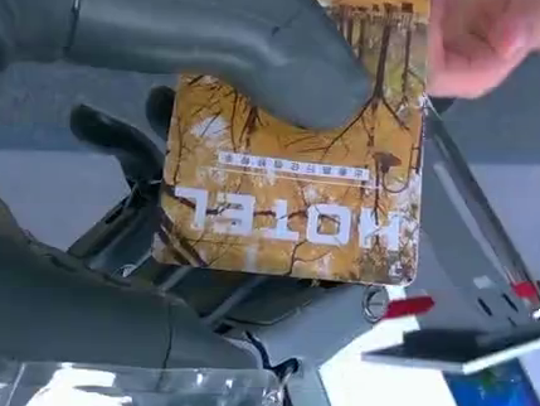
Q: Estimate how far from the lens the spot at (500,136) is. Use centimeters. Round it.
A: 258
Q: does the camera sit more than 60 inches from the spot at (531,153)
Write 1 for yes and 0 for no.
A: 1
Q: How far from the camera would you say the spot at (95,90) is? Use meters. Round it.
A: 1.57
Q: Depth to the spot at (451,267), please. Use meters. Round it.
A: 1.25
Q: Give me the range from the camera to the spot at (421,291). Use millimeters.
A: 1306
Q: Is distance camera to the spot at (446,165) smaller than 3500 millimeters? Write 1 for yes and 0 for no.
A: 1
